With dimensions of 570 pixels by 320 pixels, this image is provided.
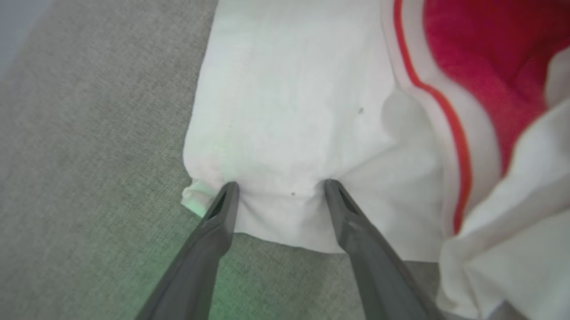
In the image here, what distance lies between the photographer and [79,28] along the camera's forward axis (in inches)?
4.49

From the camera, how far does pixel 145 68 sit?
0.346 feet

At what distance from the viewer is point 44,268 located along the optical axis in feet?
0.34

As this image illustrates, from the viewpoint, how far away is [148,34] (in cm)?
10.7

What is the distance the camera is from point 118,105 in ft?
0.35

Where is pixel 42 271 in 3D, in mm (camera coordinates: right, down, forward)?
(-122, 59, 102)

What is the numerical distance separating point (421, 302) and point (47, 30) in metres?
0.21

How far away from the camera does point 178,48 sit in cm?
10.5

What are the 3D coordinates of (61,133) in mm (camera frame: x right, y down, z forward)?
(-115, -11, 108)

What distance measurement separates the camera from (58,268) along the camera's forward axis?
101mm

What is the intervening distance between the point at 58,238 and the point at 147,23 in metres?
0.12

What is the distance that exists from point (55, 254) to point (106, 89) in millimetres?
86

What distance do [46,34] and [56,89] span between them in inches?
1.42

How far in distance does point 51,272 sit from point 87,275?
0.02m

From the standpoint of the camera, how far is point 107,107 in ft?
0.35

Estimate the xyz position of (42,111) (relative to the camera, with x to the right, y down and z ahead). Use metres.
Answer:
(-0.131, -0.023, 0.112)

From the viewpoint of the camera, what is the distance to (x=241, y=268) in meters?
0.09

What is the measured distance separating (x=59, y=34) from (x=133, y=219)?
0.11 meters
